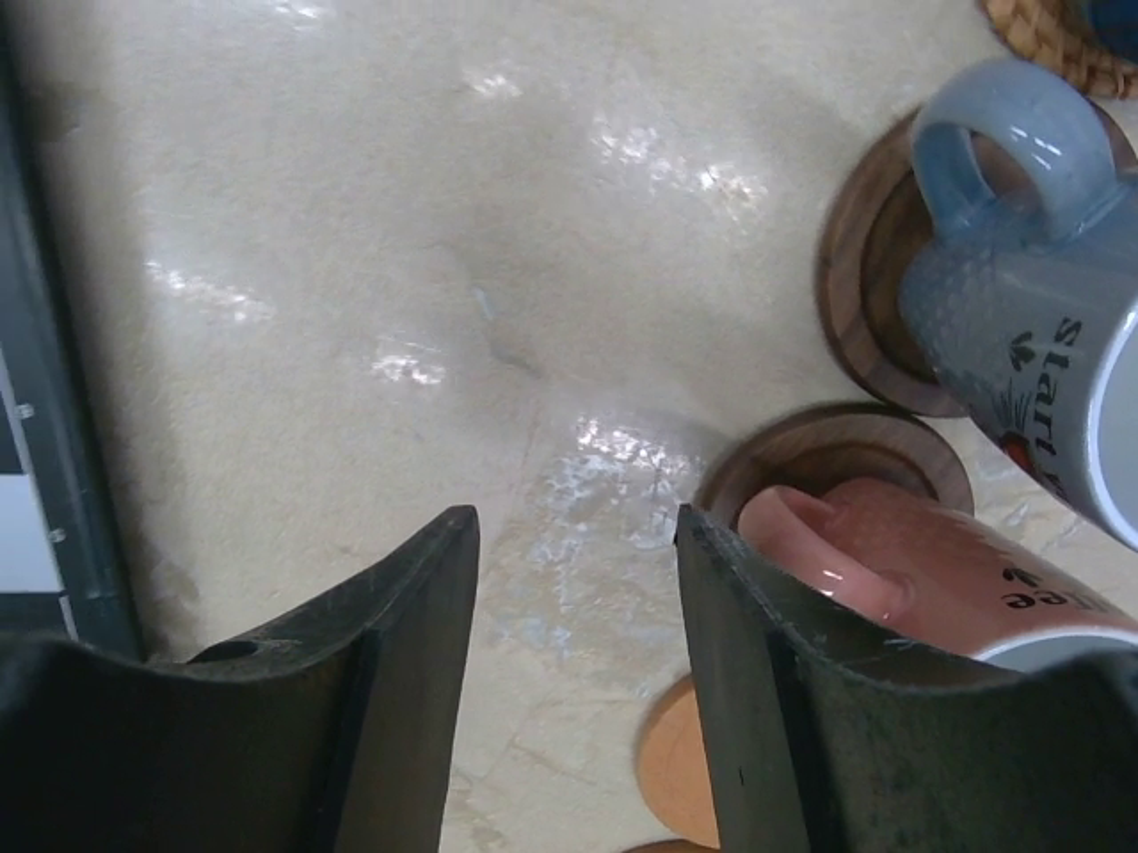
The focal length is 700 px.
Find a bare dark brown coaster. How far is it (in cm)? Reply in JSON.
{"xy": [820, 448], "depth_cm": 20.6}
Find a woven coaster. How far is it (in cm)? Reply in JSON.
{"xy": [1041, 31], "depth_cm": 17.0}
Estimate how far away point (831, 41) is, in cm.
17.2
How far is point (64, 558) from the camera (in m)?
0.19
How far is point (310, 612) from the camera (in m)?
0.09
